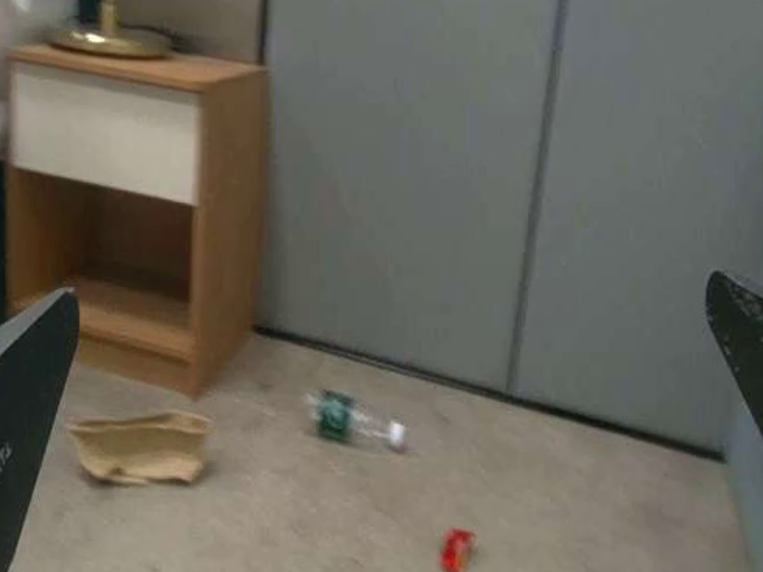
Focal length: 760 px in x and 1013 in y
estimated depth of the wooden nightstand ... 134 centimetres.
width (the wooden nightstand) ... 50 centimetres.
